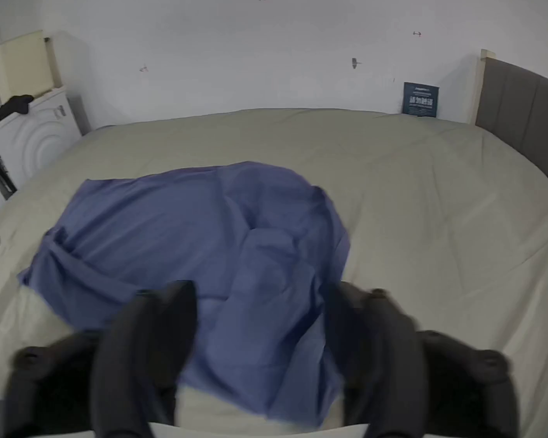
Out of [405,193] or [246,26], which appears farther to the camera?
[246,26]

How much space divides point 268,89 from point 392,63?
1.752 ft

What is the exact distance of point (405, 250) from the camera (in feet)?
0.913

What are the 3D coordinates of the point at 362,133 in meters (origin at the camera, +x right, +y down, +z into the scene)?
(0.254, -0.236, 0.564)

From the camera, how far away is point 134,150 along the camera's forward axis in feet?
1.997

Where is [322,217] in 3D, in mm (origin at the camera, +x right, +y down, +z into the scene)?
(67, -2, 301)

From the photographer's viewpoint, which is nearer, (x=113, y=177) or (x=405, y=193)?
(x=405, y=193)

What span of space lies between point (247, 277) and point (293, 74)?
81.8 centimetres

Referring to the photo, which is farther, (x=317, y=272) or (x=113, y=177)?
(x=113, y=177)

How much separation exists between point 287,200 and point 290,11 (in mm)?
778

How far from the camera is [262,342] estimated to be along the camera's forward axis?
0.204m

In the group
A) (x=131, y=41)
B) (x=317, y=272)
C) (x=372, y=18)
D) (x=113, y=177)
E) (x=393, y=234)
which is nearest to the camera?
(x=317, y=272)

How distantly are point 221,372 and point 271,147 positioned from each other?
0.477 meters

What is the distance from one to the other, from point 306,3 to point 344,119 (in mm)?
487

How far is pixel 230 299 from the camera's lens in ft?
0.799

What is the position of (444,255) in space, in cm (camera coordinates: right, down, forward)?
(24.7, 6.1, 25.9)

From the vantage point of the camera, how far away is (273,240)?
0.282 metres

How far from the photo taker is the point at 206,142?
0.588 metres

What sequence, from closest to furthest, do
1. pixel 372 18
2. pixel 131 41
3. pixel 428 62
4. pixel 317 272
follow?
pixel 317 272, pixel 372 18, pixel 428 62, pixel 131 41

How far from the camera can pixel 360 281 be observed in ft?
0.848

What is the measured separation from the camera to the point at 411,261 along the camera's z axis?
265 mm

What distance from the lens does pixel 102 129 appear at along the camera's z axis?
3.008 ft

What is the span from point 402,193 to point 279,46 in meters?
0.729
